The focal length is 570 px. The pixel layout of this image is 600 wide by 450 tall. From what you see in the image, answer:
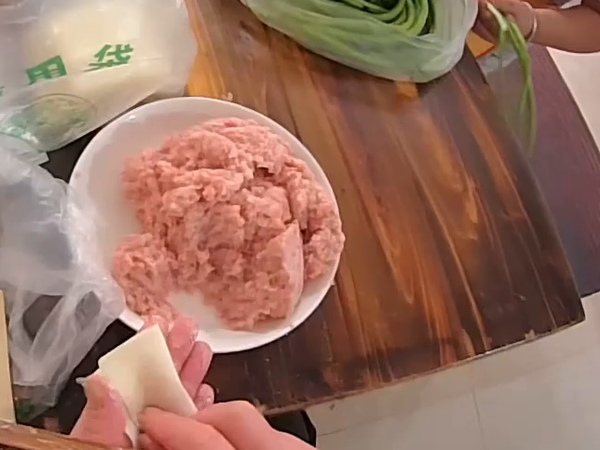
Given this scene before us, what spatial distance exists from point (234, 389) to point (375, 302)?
0.137 meters

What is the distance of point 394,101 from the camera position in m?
0.569

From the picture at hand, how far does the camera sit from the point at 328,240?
40.5cm

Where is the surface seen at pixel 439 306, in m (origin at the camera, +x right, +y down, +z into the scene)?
(0.121, 0.067, 0.476)

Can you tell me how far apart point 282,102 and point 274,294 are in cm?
20.1

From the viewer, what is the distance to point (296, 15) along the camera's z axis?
51.5 centimetres

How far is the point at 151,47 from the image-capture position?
0.340 meters

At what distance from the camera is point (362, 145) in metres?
0.520

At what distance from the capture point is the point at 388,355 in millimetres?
439

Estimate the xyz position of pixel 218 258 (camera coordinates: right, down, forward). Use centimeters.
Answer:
(-5.7, 2.3, 39.5)

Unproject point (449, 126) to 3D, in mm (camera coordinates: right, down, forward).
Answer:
(161, -100, 582)

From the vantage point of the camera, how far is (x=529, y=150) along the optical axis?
0.783m

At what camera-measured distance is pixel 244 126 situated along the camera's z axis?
1.358ft

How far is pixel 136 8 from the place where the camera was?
312mm
